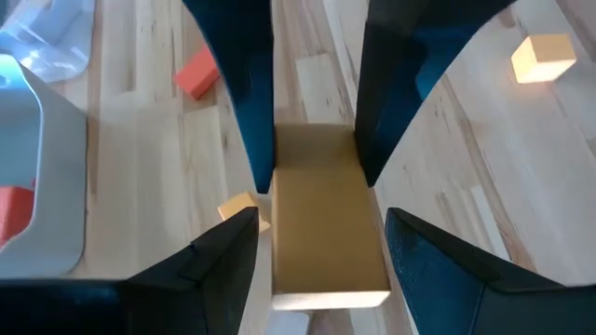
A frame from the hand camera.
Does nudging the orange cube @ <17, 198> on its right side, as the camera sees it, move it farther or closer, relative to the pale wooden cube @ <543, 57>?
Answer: farther
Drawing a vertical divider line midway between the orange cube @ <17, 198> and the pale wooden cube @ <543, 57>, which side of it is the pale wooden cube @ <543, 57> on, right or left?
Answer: right
